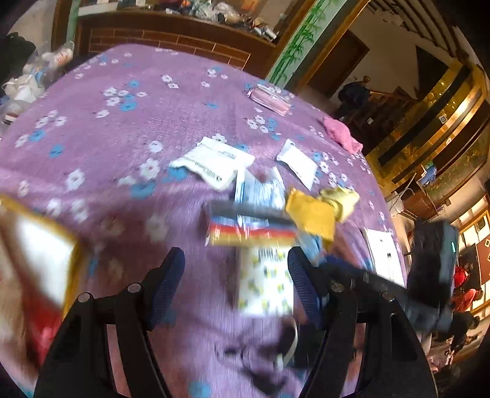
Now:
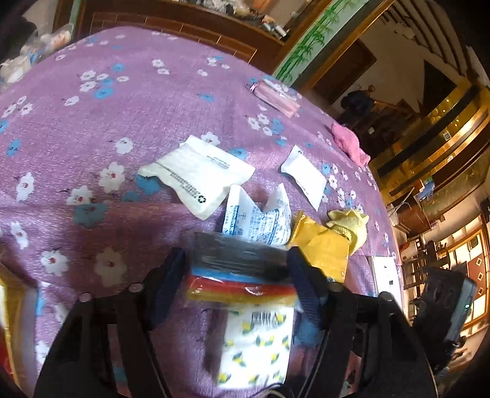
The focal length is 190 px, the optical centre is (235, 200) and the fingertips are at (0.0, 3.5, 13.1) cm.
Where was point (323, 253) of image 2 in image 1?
[313, 216]
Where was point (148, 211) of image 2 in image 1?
[181, 189]
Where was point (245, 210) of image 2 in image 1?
[249, 184]
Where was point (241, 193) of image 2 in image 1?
[246, 173]
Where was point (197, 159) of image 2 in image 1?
[211, 153]
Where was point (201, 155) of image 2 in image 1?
[214, 150]
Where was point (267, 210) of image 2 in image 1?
[265, 183]
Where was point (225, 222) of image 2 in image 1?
[236, 193]
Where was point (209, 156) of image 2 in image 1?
[220, 151]
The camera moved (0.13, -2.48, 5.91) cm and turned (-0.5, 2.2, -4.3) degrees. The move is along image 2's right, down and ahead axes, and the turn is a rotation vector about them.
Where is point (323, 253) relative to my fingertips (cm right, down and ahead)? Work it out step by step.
In image 1: (313, 216)
Lens distortion: too large to triangulate
Depth ≈ 15.2 cm
Right of the camera ≈ 7.9 cm
Down from the camera ≈ 4.8 cm
Offset = (right, down, depth) - fingertips = (7.9, 4.8, 15.2) - (0.0, 3.5, 13.1) = (7.9, 1.3, 2.1) cm
Would the fingertips close on that exact spot? no
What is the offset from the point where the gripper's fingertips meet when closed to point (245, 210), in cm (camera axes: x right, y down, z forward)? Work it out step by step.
In image 1: (249, 184)
Lens distortion: small
Corrected for the turn = (249, 184) rotated by (0.5, -2.2, 4.3) degrees = (243, 183)
Parallax in y = 183 - 210 = -27 px
Pixels from centre = 183 - 200 = -17 px
Depth = (focal length · move down - pixels from centre · move ahead) / parallax = (190 · (-2.48) - (-17) · 5.91) / (-27) = (-471.2 - (-100.47)) / (-27) = -370.73 / (-27) = 13.7 cm
Right of the camera = (x - centre x) · depth / focal length = (245 - 235) · 13.7 / 190 = 0.7 cm
Down from the camera = (y - centre y) · depth / focal length = (210 - 200) · 13.7 / 190 = 0.7 cm
Offset = (right, down, depth) - fingertips = (0.7, 0.7, 13.7) - (0.0, 3.5, 13.1) = (0.7, -2.8, 0.6) cm
Would the fingertips close on that exact spot? no
